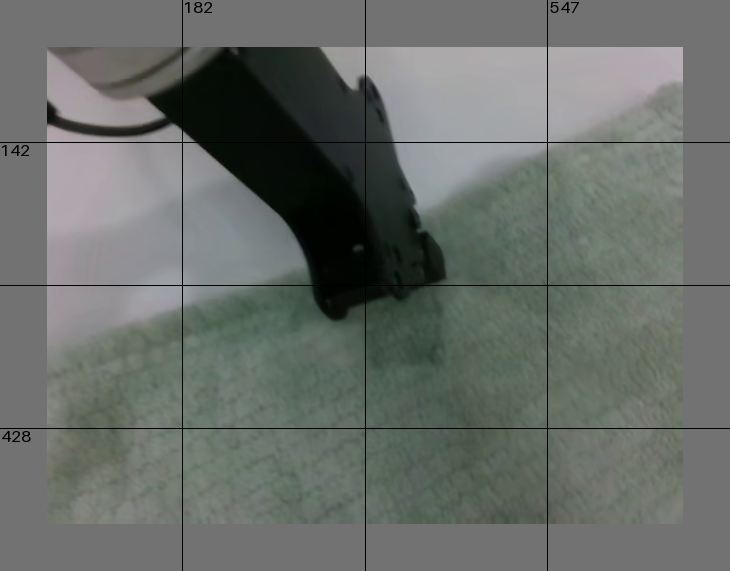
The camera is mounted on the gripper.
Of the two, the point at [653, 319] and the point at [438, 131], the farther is the point at [438, 131].
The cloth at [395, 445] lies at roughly 22 centimeters from the camera.
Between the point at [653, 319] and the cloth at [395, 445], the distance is 12 centimeters.
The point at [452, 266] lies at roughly 27 centimeters from the camera.
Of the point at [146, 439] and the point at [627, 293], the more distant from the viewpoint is the point at [627, 293].
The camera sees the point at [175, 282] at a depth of 27 centimeters.
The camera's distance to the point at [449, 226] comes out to 28 centimeters.
